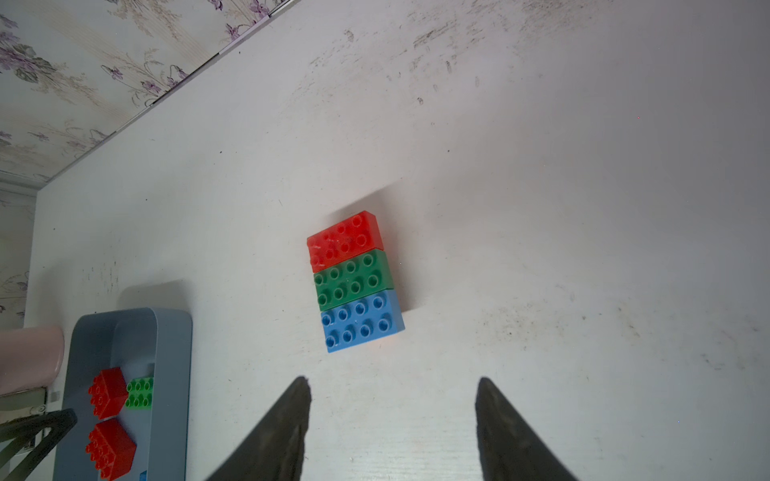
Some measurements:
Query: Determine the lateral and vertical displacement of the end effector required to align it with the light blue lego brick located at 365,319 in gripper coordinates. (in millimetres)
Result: In the end effector's frame, pointing the fingers straight at the light blue lego brick located at 365,319 calls for a shift of 18 mm left and 60 mm down.
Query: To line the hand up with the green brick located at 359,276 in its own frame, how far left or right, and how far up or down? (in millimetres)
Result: Aligning the claw with the green brick located at 359,276 in the gripper's frame takes 24 mm left and 36 mm down.
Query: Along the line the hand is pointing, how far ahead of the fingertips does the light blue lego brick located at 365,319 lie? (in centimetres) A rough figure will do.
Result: The light blue lego brick located at 365,319: 10 cm.
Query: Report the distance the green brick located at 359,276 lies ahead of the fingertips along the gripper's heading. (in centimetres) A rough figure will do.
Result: Roughly 12 cm ahead of the tips.
